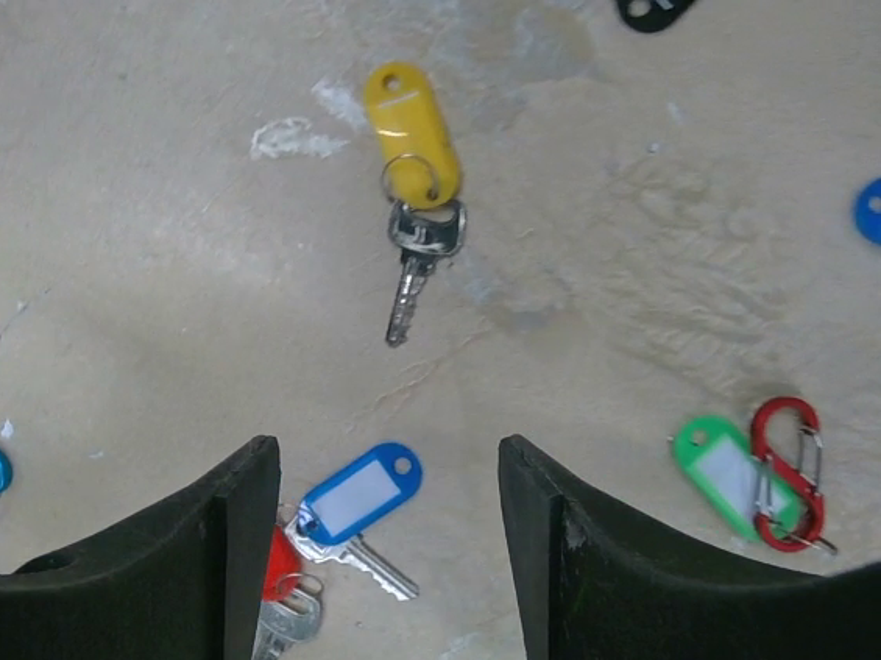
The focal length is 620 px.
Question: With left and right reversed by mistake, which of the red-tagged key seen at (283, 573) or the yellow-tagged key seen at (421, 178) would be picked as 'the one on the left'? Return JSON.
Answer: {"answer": "the yellow-tagged key"}

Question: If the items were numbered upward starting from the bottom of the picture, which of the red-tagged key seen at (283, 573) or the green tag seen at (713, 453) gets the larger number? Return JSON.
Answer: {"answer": "the green tag"}

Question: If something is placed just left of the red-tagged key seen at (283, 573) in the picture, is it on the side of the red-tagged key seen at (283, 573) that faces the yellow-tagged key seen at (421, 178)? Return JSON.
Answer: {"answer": "no"}

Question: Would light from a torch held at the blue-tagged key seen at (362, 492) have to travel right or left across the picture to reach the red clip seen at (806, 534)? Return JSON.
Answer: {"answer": "right"}

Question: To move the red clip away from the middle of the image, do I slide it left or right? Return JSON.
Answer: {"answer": "right"}

